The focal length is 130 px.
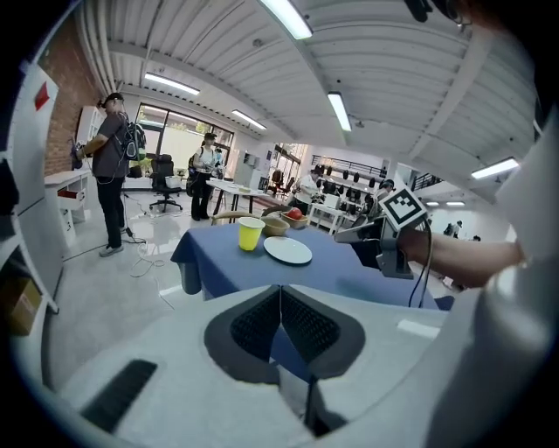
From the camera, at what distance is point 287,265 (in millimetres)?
340

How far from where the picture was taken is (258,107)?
2818 mm

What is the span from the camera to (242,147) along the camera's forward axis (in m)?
4.843

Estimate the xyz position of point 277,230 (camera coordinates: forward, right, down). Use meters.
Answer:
(0.465, -0.010, 0.031)

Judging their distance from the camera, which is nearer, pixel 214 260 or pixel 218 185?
pixel 214 260

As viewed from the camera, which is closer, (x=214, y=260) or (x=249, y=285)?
(x=249, y=285)

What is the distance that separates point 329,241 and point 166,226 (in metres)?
2.305

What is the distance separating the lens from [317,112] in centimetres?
258.1

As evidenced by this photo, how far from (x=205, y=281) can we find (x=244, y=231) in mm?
192

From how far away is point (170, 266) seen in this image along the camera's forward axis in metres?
1.062

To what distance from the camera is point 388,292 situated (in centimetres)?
30.4

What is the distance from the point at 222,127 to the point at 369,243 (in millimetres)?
5622

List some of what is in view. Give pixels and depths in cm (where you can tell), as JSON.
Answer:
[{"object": "yellow plastic cup", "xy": [250, 232], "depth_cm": 33.3}, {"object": "tan wooden bowl", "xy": [276, 225]}, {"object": "brick wall", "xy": [62, 79]}]

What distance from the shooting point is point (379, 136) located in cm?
255.3

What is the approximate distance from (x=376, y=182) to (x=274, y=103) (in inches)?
129.31

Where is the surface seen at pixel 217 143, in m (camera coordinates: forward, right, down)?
(4.198, -2.293, -2.905)

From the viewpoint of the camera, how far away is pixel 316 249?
19.06 inches

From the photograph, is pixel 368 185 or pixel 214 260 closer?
pixel 214 260
